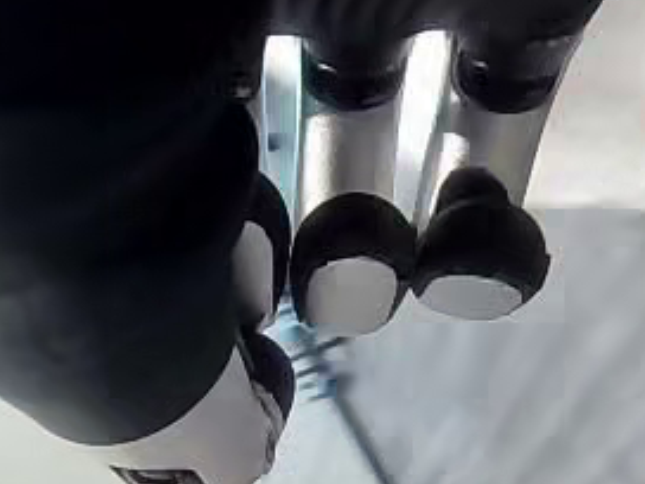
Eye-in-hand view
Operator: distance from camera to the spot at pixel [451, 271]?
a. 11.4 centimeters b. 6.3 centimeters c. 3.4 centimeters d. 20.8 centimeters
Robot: a
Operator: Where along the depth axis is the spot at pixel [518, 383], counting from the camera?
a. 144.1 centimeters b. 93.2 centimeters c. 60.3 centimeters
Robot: a
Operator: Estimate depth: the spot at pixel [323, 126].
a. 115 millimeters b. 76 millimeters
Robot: a
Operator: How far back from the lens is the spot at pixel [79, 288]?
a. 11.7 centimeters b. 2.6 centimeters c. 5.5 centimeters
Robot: c
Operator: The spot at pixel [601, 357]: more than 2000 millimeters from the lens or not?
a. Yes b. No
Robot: b
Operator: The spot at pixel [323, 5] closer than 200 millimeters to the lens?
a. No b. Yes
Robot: b
